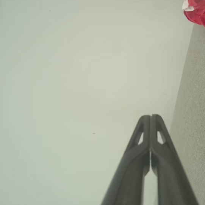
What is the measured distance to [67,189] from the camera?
83.9 cm

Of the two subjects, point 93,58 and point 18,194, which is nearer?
point 93,58

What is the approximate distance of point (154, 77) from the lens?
616mm

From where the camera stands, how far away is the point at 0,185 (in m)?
0.797

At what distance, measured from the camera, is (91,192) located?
33.42 inches

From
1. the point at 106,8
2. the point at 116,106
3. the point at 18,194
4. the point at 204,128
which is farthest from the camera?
the point at 18,194

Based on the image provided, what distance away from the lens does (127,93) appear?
2.149 feet

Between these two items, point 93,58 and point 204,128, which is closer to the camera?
point 204,128

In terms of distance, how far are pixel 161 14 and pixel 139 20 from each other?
67 mm

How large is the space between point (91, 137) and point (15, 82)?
308mm

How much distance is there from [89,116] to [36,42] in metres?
0.284

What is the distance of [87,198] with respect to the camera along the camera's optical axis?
0.850 meters

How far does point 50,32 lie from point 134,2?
0.270 meters

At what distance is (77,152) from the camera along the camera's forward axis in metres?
0.783

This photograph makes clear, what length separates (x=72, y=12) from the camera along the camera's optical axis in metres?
0.603

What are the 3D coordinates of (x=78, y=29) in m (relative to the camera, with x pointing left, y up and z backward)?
(0.066, 0.220, -0.615)

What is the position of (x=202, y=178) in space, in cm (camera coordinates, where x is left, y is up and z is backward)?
(-15.2, -12.0, -25.6)

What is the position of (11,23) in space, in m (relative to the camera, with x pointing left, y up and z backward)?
(0.257, 0.231, -0.648)

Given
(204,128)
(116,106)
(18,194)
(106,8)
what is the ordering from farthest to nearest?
(18,194)
(116,106)
(106,8)
(204,128)

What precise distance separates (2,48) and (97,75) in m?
0.289

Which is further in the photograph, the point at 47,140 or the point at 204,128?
the point at 47,140

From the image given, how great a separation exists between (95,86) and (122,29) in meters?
0.204

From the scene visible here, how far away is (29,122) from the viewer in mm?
762
